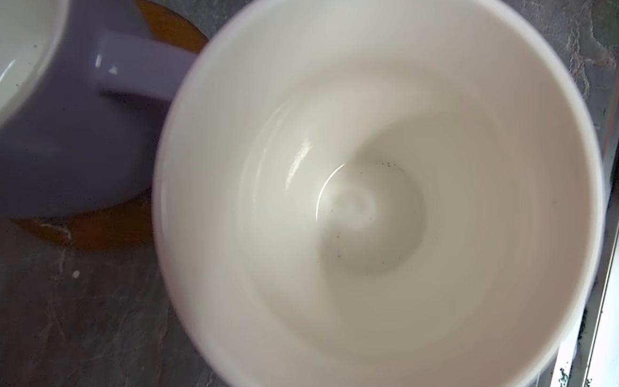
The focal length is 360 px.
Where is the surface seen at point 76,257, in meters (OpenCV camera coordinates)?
(-0.102, 0.027, 0.185)

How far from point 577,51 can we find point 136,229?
0.809 feet

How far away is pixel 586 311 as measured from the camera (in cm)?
16.9

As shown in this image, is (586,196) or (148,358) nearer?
(586,196)

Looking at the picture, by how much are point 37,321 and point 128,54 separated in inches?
5.39

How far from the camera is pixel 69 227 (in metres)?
0.18

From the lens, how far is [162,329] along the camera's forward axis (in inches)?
7.04

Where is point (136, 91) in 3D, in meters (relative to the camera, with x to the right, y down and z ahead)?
(-0.043, -0.025, 0.103)

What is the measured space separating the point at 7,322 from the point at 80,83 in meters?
0.14

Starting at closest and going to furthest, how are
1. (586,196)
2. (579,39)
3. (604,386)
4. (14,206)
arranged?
(586,196), (14,206), (604,386), (579,39)

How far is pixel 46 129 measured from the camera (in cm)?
9.7

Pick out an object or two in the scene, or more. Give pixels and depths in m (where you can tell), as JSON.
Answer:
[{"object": "lavender cup", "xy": [89, 149], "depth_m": 0.115}, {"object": "brown disc", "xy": [106, 227], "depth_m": 0.175}, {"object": "white cup", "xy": [378, 204]}]

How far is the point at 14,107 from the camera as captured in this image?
0.289ft

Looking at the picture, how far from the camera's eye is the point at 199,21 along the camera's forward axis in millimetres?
195

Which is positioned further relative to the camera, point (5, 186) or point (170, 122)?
point (5, 186)

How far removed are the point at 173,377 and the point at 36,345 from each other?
59mm

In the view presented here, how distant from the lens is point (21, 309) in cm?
18.3

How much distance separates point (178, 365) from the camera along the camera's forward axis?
0.18m
